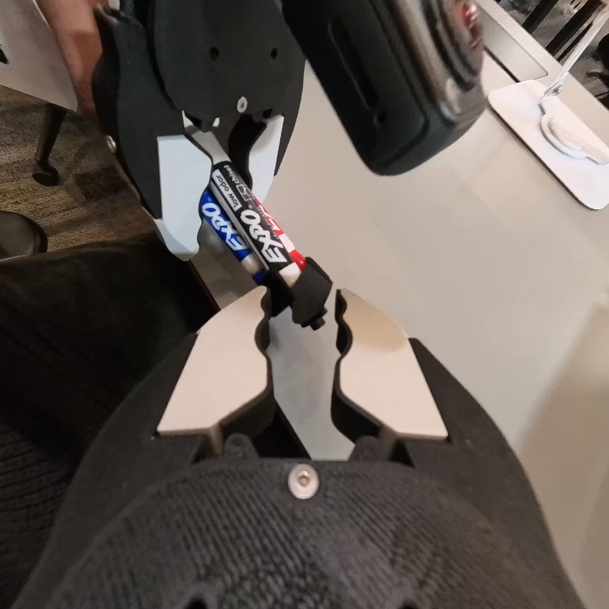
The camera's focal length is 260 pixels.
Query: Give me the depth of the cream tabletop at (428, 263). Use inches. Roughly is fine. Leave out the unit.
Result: 10
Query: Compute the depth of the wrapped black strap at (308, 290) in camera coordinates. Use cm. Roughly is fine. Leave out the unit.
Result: 14
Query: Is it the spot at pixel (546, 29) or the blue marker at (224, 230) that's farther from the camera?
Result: spot at pixel (546, 29)
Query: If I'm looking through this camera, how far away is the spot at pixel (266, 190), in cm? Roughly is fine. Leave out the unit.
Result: 18
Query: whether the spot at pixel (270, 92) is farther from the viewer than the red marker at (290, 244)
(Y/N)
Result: N
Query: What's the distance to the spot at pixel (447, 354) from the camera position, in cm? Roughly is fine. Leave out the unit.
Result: 22
